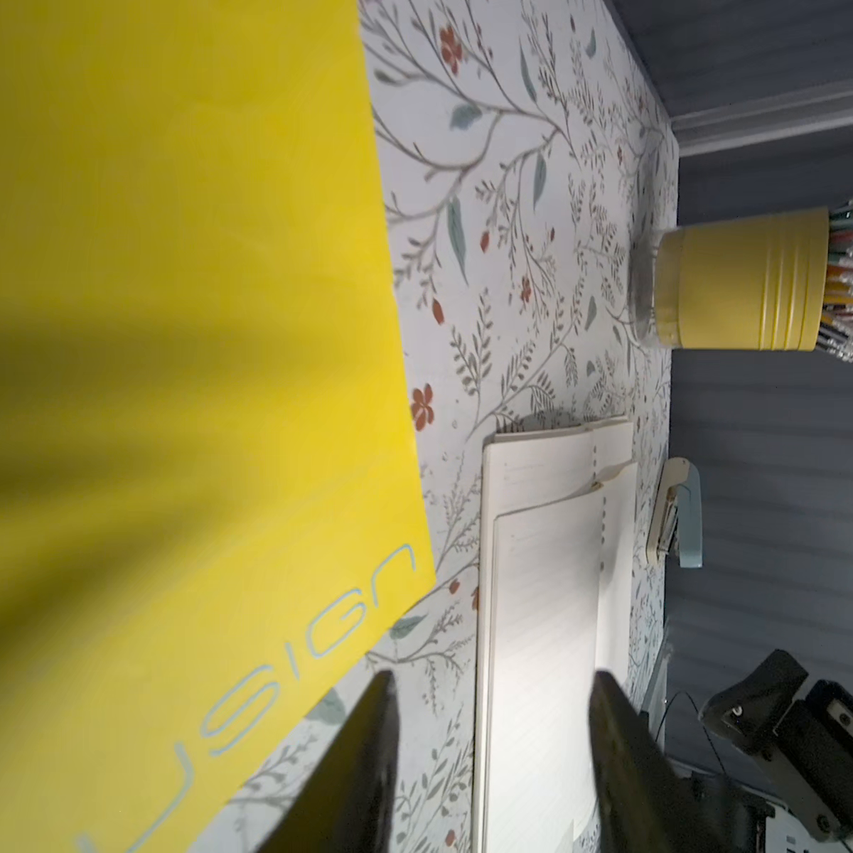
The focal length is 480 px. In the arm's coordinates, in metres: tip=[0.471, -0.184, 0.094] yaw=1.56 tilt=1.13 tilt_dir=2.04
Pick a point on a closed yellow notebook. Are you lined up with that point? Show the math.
Closed yellow notebook: pixel (68, 295)
Spot straight below the gripper: (283, 630)
Error right in the image ≈ -0.045 m
Error up in the image ≈ 0.073 m
Image right, in the arm's axes = (cos(yaw), sin(yaw)) = (cos(1.56), sin(1.56)) = (0.011, 1.000)
Image up, in the arm's axes = (-sin(yaw), cos(yaw)) = (-1.000, 0.011)
Move = error right * image right + error up * image up = -0.045 * (0.011, 1.000) + 0.073 * (-1.000, 0.011) = (-0.073, -0.044) m
Target = tip + move = (0.471, -0.184) + (-0.073, -0.044) = (0.398, -0.228) m
Length of the move = sqrt((-0.073)^2 + (-0.044)^2) = 0.085 m
Lined up (within 0.02 m)? 0.085 >= 0.02, so no
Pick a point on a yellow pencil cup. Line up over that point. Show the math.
Yellow pencil cup: pixel (741, 286)
Spot straight below the gripper: (283, 630)
Error right in the image ≈ 0.384 m
Error up in the image ≈ 0.151 m
Image right, in the arm's axes = (cos(yaw), sin(yaw)) = (cos(1.56), sin(1.56)) = (0.011, 1.000)
Image up, in the arm's axes = (-sin(yaw), cos(yaw)) = (-1.000, 0.011)
Move = error right * image right + error up * image up = 0.384 * (0.011, 1.000) + 0.151 * (-1.000, 0.011) = (-0.147, 0.386) m
Target = tip + move = (0.471, -0.184) + (-0.147, 0.386) = (0.324, 0.202) m
Length of the move = sqrt((-0.147)^2 + 0.386^2) = 0.413 m
Lined up already (within 0.02 m)? 0.413 >= 0.02, so no
